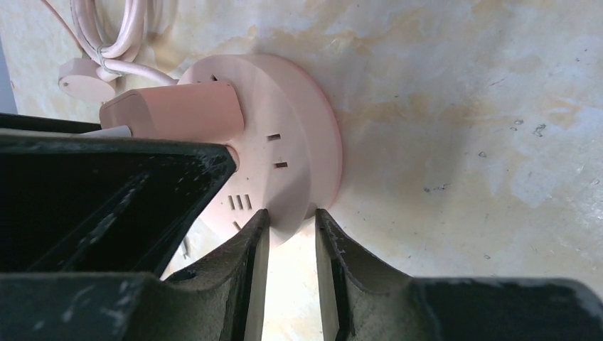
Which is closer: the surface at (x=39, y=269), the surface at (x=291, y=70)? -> The surface at (x=39, y=269).
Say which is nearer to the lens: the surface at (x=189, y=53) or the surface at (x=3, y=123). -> The surface at (x=3, y=123).
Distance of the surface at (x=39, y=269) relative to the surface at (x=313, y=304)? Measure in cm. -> 15.1 cm.
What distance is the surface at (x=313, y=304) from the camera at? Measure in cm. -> 19.2 cm.
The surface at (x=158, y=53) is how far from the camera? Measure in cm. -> 20.9 cm.
